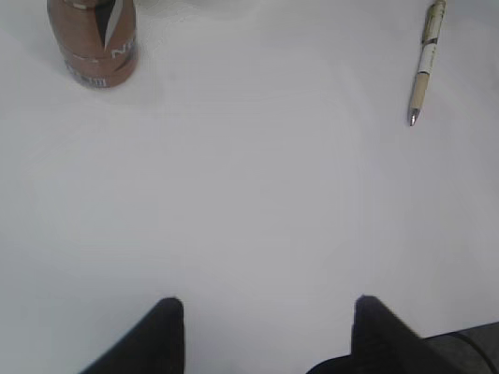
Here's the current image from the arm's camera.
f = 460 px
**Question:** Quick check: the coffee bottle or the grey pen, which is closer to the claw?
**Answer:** coffee bottle

